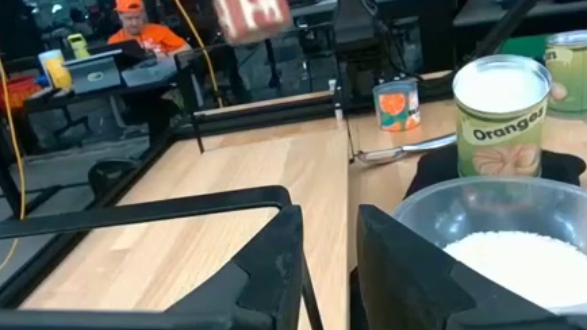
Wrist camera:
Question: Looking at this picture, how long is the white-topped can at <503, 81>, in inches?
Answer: 3.8 in, roughly.

